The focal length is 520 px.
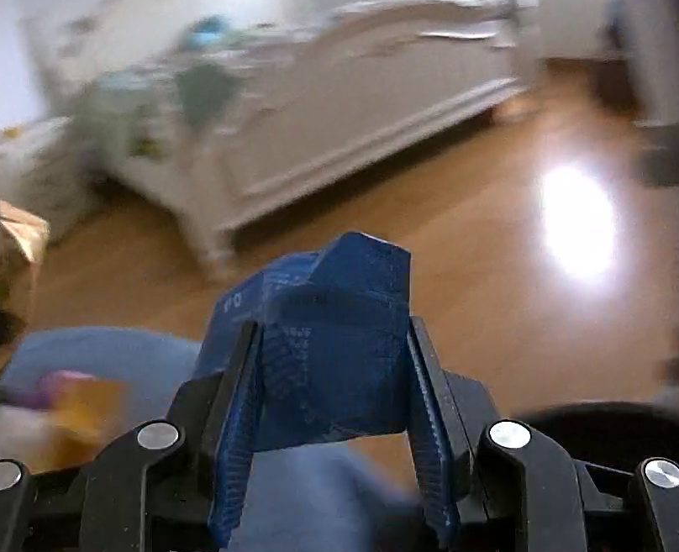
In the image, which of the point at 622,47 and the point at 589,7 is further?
the point at 589,7

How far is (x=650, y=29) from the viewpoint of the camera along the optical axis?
0.48m

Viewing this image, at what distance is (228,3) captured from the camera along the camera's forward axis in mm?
3372

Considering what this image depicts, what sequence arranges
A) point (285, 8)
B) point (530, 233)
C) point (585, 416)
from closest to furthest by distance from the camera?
point (585, 416), point (530, 233), point (285, 8)

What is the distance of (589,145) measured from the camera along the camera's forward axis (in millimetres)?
2027

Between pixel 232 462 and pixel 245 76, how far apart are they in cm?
160.8

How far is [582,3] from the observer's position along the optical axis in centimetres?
281.3

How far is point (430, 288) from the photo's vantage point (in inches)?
56.72

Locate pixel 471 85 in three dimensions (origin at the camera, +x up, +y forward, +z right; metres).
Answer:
(0.873, 2.251, 0.619)

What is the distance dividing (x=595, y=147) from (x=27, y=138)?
2731 millimetres

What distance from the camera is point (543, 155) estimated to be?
205.0cm

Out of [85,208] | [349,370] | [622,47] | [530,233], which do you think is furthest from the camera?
[85,208]

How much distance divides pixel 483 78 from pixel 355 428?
2.47m

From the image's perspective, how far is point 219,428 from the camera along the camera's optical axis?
0.09 m

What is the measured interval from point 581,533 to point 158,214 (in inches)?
103.36

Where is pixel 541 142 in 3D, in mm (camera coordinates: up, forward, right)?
(583, 2171, 918)

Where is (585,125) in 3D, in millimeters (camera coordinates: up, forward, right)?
(694, 2234, 1193)

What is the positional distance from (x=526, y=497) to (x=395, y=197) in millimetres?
1978

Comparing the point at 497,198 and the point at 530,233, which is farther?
the point at 497,198

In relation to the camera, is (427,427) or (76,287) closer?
(427,427)

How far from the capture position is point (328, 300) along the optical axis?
0.13 meters

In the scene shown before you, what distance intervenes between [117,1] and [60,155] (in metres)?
1.27

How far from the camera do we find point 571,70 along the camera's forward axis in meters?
3.13
